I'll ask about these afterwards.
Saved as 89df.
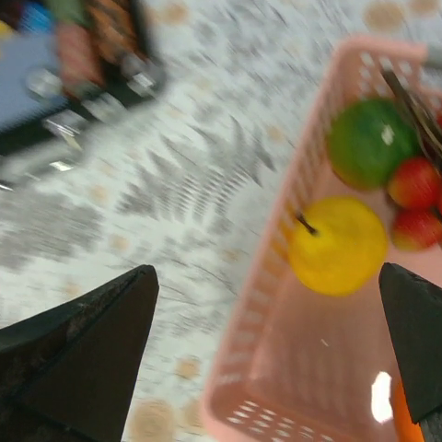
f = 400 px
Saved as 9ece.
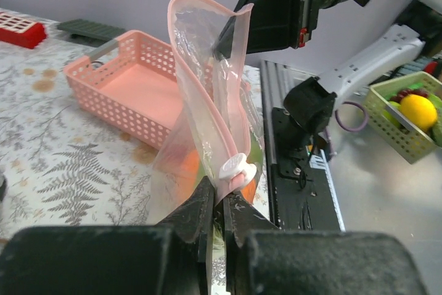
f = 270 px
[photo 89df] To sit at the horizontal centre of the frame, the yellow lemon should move left.
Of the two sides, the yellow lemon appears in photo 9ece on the right.
